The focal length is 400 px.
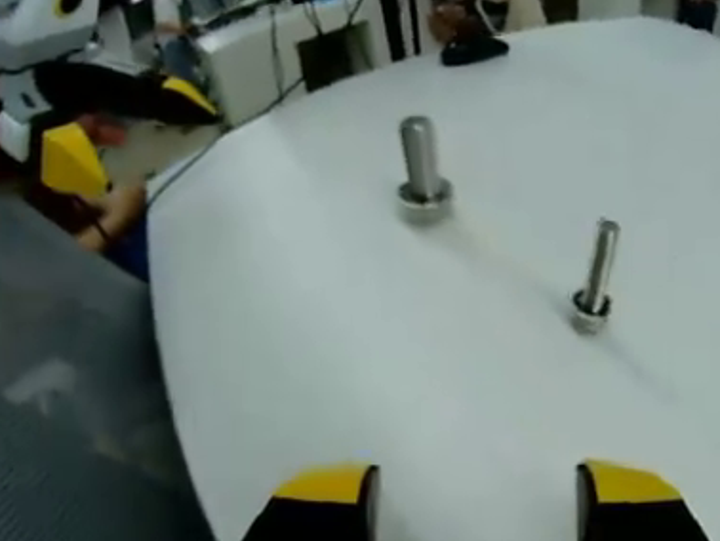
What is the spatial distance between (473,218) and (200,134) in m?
3.643

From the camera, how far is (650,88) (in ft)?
1.157

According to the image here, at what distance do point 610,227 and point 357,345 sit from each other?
13.2 centimetres

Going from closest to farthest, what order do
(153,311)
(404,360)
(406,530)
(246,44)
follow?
1. (406,530)
2. (404,360)
3. (153,311)
4. (246,44)

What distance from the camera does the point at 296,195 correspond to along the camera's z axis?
331 mm

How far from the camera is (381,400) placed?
0.176 meters

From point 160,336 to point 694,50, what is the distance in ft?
2.892

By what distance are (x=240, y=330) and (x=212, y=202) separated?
0.183 metres

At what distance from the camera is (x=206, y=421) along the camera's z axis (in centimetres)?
19.5

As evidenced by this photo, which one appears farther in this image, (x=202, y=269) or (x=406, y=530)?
(x=202, y=269)

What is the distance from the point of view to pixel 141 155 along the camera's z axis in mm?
3588

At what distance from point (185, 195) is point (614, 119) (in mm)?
441

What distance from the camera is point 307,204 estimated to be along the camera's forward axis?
314 mm

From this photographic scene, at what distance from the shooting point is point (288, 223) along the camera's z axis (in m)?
0.303

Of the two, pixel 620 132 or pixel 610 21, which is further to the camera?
pixel 610 21

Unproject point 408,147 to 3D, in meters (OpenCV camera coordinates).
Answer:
(0.026, -0.072, 0.228)

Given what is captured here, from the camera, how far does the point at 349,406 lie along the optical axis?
17.9cm

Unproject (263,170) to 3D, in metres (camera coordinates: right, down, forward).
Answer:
(-0.099, -0.098, 0.387)

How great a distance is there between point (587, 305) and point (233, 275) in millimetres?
225

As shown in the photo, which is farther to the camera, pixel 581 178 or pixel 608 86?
pixel 608 86

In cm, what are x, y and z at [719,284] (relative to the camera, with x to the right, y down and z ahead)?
(19.4, 0.6, 15.7)

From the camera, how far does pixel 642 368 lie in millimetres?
144

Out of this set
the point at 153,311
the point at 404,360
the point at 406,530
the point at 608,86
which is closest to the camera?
the point at 406,530
